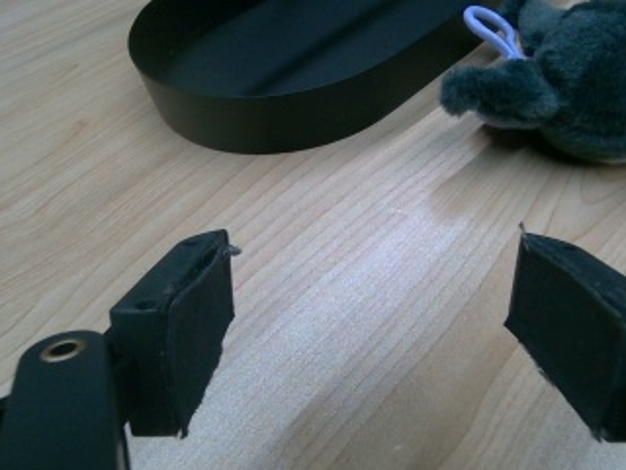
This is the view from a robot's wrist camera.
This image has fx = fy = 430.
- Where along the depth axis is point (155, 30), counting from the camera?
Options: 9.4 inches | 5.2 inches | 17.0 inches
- 9.4 inches
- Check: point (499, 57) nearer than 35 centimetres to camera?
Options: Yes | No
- Yes
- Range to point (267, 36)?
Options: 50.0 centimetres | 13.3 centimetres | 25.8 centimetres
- 25.8 centimetres
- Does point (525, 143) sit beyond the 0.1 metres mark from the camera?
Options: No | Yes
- Yes
